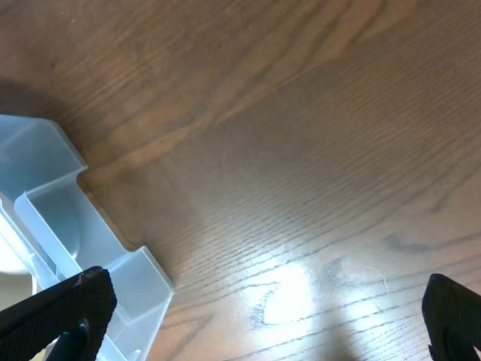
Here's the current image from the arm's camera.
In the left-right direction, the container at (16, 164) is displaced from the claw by 21.1 cm left.
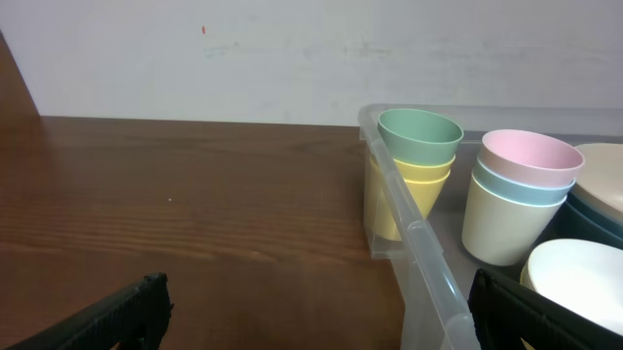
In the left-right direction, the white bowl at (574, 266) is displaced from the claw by 20.3 cm right.
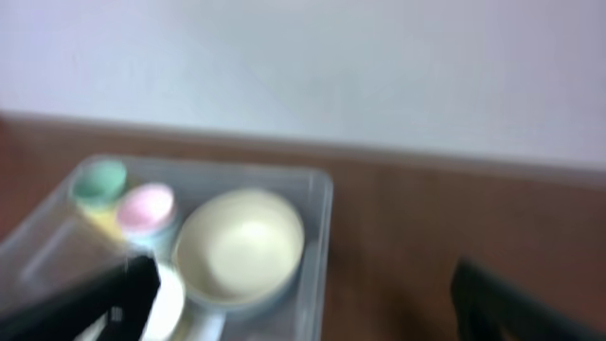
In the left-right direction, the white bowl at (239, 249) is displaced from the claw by 9.5 cm left.
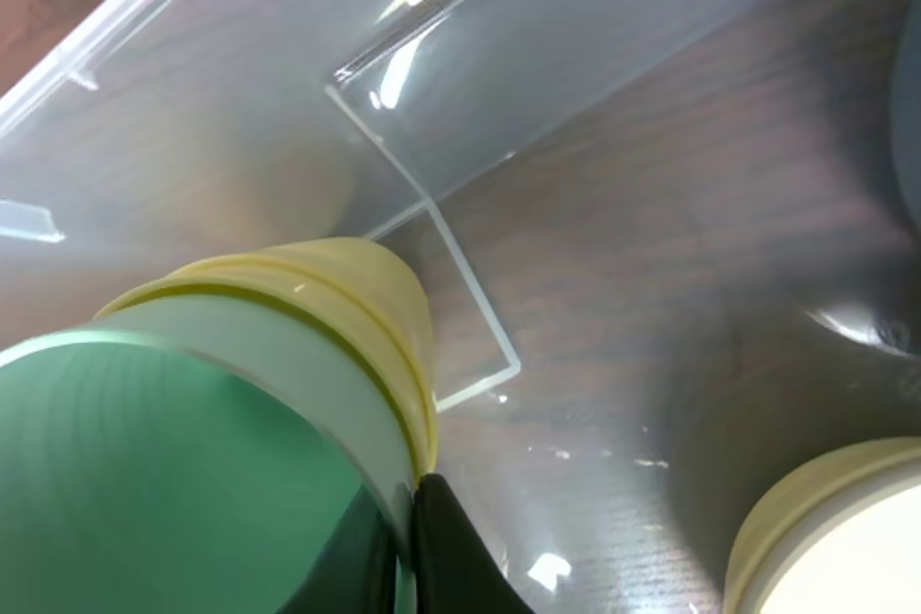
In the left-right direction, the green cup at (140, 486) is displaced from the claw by 5.6 cm left.
